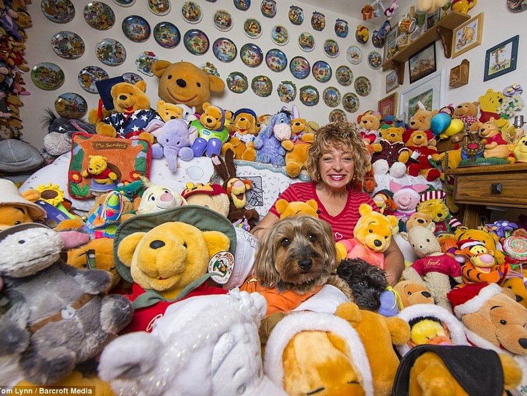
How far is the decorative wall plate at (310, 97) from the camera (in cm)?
277.3
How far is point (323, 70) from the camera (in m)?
2.814
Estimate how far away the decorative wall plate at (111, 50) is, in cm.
205.1
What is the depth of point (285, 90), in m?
2.668
